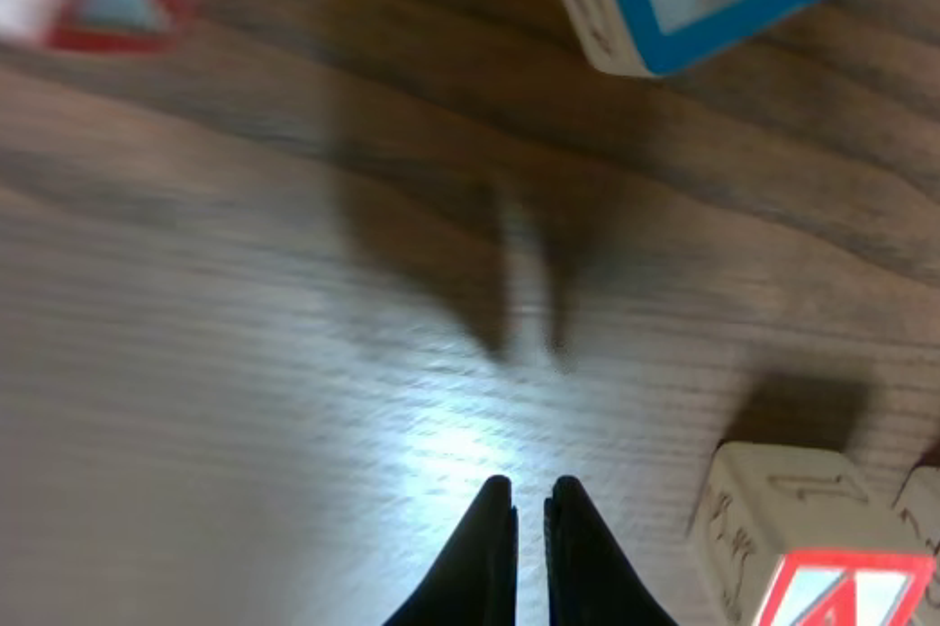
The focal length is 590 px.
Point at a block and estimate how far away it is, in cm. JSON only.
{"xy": [813, 560], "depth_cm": 9.8}
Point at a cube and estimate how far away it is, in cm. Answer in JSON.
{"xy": [656, 24], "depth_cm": 6.3}
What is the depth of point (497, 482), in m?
0.090
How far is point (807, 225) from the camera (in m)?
0.107
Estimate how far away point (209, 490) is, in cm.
11.8
